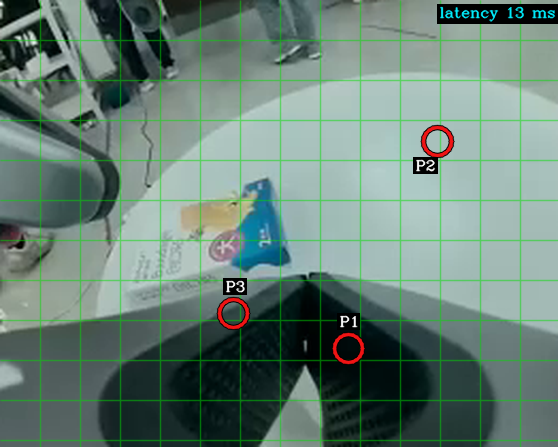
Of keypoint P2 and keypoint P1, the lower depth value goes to keypoint P1.
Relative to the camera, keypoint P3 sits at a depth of 7.4cm.
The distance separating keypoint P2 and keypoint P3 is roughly 32.3cm.
